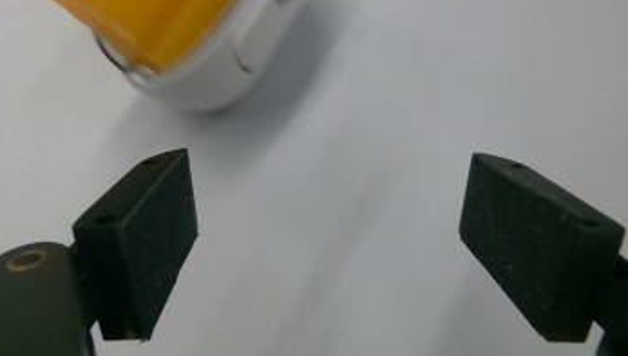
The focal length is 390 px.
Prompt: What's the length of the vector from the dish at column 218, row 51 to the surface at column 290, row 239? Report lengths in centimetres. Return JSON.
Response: {"result_cm": 9.5}

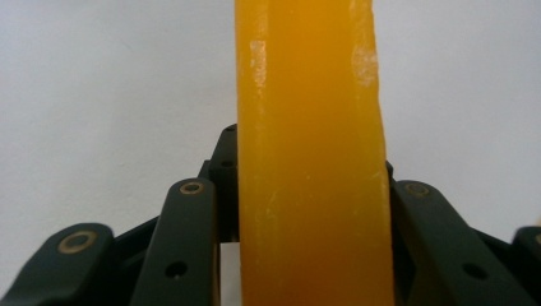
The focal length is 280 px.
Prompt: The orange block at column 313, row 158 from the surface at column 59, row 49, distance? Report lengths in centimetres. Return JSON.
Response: {"result_cm": 14.5}

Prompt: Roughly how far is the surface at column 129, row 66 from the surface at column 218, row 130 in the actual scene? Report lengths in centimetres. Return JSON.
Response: {"result_cm": 5.6}

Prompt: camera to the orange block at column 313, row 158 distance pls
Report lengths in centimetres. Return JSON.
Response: {"result_cm": 7.0}

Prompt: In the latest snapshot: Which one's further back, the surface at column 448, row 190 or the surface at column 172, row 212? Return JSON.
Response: {"result": "surface at column 448, row 190"}

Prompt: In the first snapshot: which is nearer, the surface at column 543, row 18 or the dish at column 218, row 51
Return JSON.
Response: {"result": "dish at column 218, row 51"}

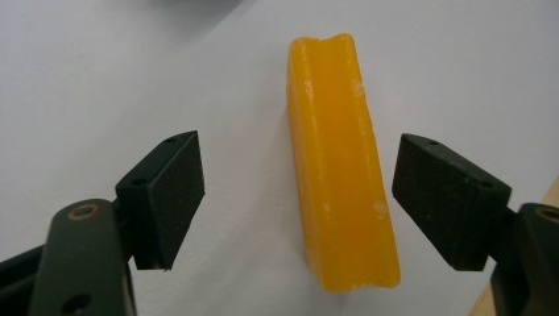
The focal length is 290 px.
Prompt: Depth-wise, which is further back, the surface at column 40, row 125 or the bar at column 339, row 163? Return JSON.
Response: {"result": "surface at column 40, row 125"}

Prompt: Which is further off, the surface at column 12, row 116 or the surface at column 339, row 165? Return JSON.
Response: {"result": "surface at column 12, row 116"}

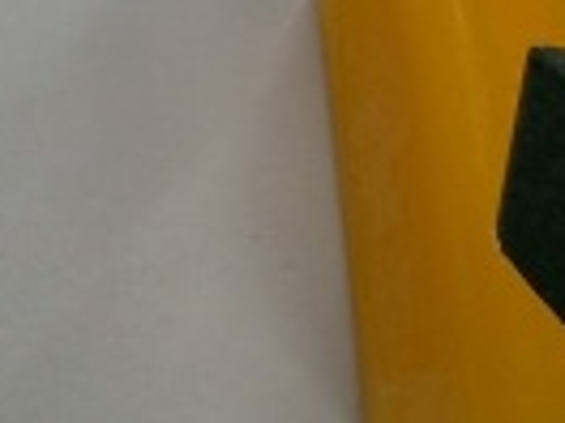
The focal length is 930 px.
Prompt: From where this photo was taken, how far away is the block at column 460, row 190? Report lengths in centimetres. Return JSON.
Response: {"result_cm": 14.9}

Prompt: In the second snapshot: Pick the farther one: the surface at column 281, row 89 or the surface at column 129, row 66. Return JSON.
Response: {"result": "surface at column 129, row 66"}

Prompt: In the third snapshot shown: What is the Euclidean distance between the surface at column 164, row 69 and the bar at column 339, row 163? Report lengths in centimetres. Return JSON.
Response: {"result_cm": 14.7}

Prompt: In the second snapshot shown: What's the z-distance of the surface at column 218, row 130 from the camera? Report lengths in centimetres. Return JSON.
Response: {"result_cm": 13.9}

